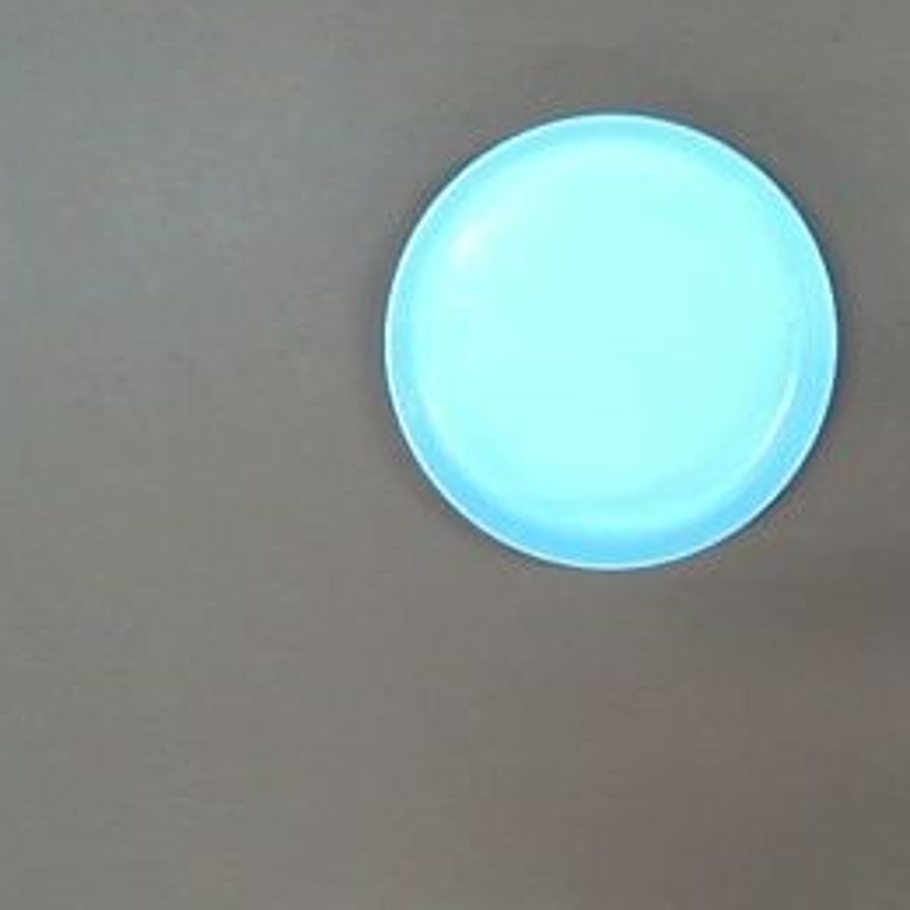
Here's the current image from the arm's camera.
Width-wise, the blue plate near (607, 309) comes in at 7.3 inches.
